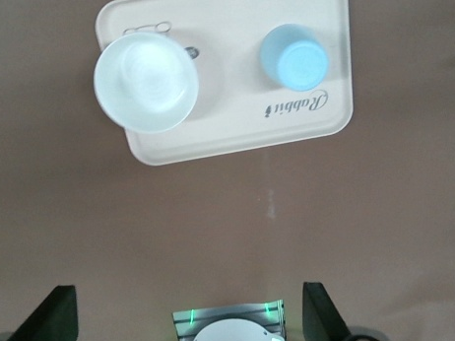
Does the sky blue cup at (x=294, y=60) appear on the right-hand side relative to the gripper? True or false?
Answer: True
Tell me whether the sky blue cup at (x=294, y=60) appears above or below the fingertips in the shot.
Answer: Above
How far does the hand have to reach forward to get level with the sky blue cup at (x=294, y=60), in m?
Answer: About 0.253m
